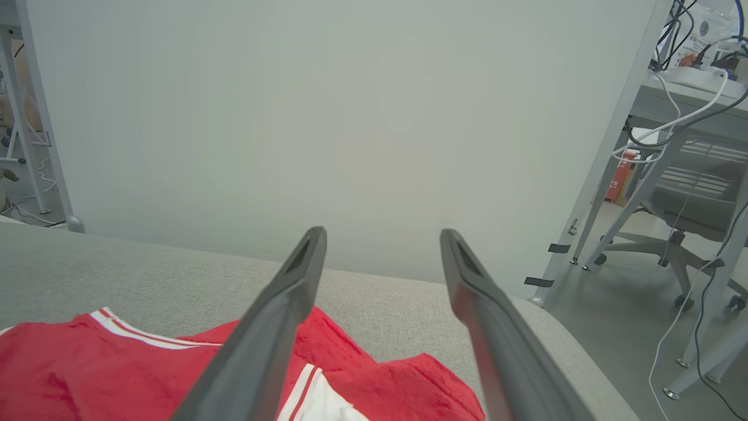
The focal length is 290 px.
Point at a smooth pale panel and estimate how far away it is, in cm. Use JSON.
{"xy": [291, 117], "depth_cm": 56.5}
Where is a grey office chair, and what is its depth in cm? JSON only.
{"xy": [689, 205], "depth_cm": 101.5}
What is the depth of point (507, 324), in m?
0.068
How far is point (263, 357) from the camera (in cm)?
6.2
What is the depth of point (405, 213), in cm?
62.4
